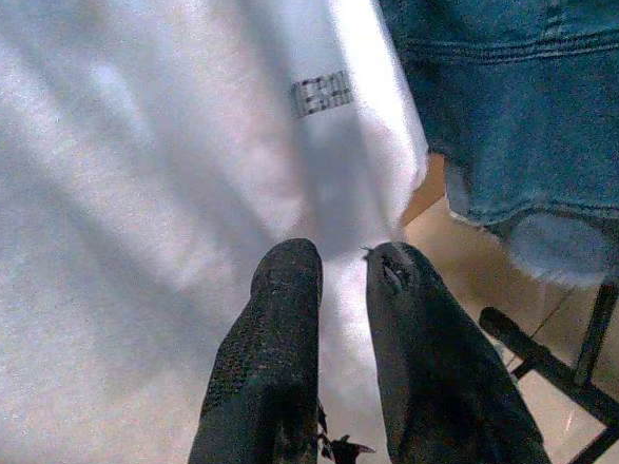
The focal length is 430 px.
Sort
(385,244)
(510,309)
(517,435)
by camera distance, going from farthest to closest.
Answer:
(510,309) > (385,244) > (517,435)

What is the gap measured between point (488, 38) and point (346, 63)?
102mm

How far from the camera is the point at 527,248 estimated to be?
36.8 cm

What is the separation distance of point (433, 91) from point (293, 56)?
0.149 metres

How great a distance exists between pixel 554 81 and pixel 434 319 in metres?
0.271

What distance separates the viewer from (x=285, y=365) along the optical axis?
0.062m

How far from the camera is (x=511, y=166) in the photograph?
31.8cm

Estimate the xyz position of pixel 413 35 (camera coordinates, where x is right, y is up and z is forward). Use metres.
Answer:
(0.077, 0.145, 0.317)

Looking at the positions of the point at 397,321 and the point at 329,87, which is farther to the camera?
the point at 329,87

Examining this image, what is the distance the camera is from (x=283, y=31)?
0.227 m

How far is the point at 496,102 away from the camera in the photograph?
0.991 ft

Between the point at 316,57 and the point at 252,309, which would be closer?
the point at 252,309

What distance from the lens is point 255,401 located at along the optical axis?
58mm

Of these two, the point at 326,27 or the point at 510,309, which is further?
the point at 510,309

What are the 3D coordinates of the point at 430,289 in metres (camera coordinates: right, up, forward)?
(0.021, -0.010, 0.075)

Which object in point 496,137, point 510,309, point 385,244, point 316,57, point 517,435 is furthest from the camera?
point 510,309

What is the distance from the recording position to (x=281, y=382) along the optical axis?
0.198ft

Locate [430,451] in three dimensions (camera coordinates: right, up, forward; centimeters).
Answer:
(1.8, -3.2, 6.2)

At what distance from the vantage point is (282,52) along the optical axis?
0.739 feet

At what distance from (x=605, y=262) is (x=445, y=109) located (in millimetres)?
177

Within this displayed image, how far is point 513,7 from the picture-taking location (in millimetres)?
266

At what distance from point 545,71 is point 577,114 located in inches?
1.38
